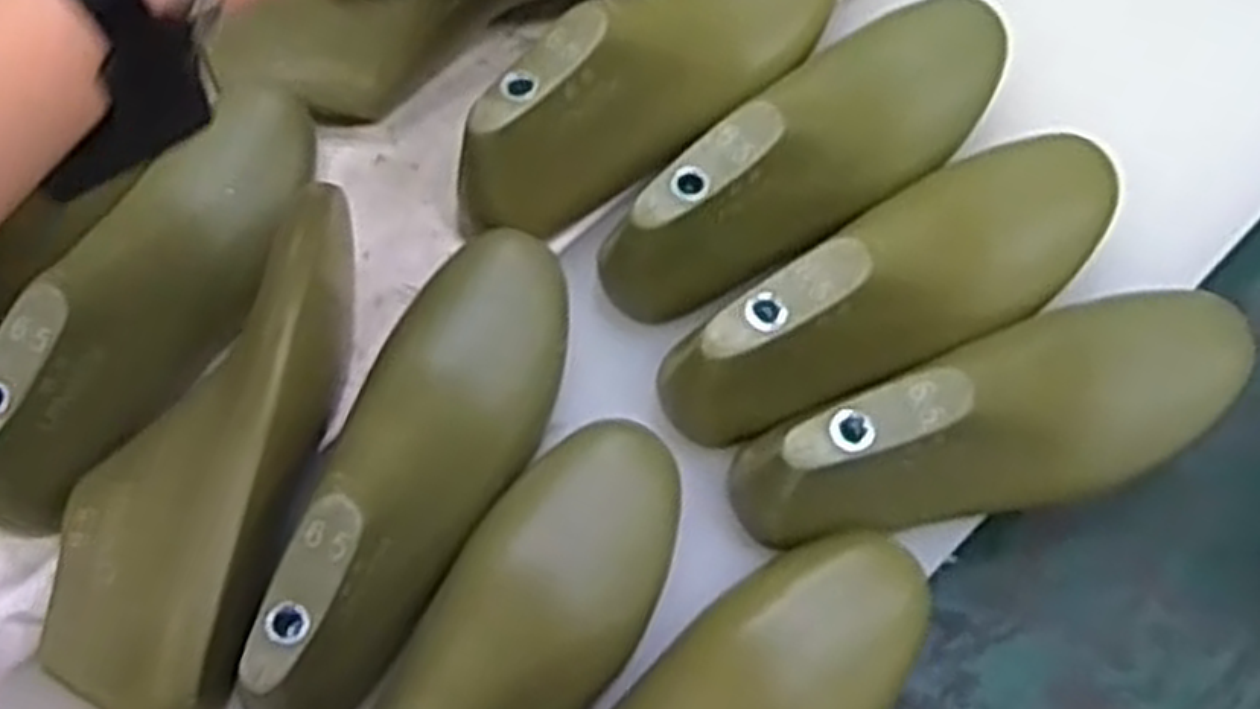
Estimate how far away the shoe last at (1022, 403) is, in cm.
49.7
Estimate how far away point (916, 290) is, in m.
0.491
